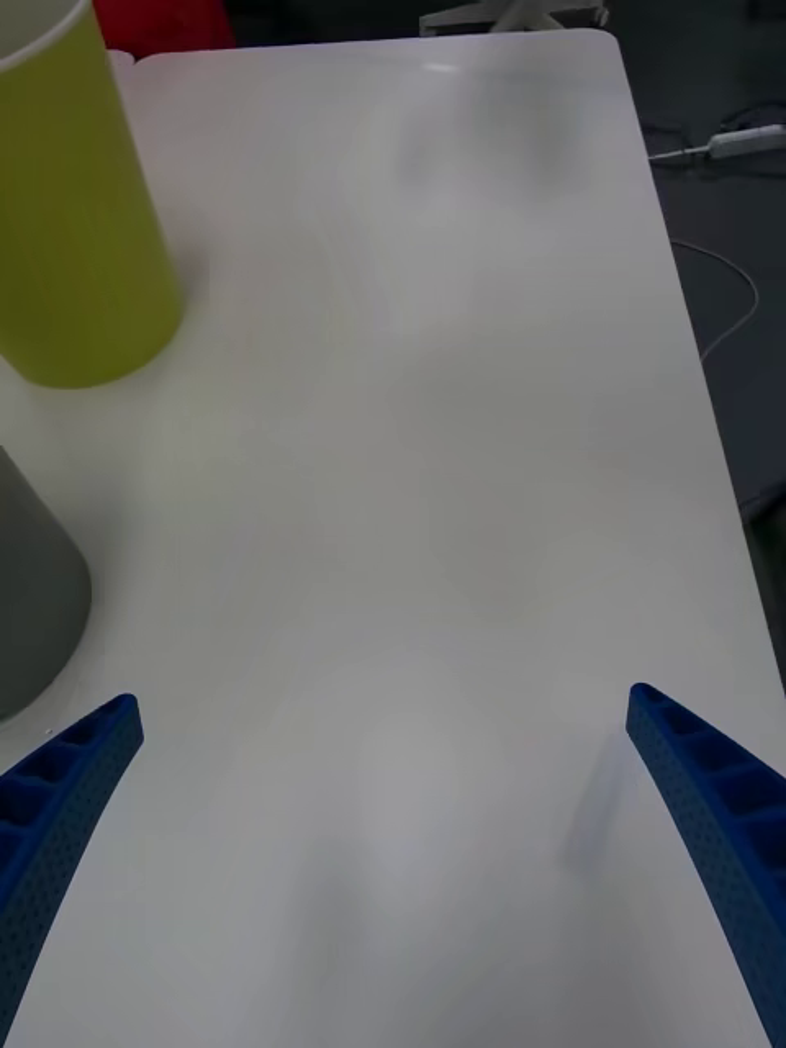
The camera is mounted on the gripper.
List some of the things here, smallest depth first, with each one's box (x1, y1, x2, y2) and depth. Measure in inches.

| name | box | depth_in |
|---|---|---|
| gray cup | [0, 449, 92, 719] | 14.4 |
| yellow-green cup | [0, 0, 182, 388] | 17.9 |
| red object | [93, 0, 234, 59] | 32.6 |
| white power strip | [648, 124, 786, 160] | 81.4 |

